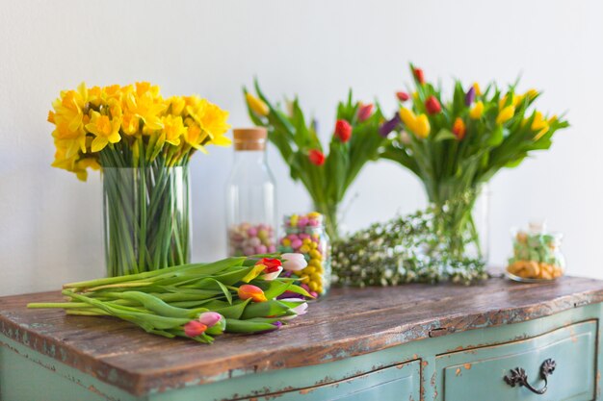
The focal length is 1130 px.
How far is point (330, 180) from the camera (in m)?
2.080
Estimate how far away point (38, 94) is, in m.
1.856
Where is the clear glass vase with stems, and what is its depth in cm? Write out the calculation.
Location: (145, 218)
Edge pixels: (140, 272), (151, 163)
Span in pixels = sqrt((151 - 140)**2 + (272 - 163)**2) = 110 px
Actual span ~ 17.0 cm
Distance from the camera = focal length * actual span / span in pixels = 1130 * 17.0 / 110 = 174.6 cm
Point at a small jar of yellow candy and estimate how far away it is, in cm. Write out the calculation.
Location: (311, 250)
Edge pixels: (299, 214), (321, 296)
Span in pixels = sqrt((321 - 299)**2 + (296 - 214)**2) = 85 px
Actual span ~ 14.0 cm
Distance from the camera = focal length * actual span / span in pixels = 1130 * 14.0 / 85 = 186.1 cm
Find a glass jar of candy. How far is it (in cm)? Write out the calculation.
Location: (250, 196)
Edge pixels: (249, 128), (251, 254)
Span in pixels = sqrt((251 - 249)**2 + (254 - 128)**2) = 126 px
Actual span ~ 22.2 cm
Distance from the camera = focal length * actual span / span in pixels = 1130 * 22.2 / 126 = 199.1 cm
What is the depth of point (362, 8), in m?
2.268
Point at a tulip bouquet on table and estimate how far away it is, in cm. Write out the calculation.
Location: (196, 298)
Edge pixels: (28, 306), (305, 292)
Span in pixels = sqrt((305 - 28)**2 + (306 - 292)**2) = 277 px
Actual span ~ 40.1 cm
Distance from the camera = focal length * actual span / span in pixels = 1130 * 40.1 / 277 = 163.6 cm
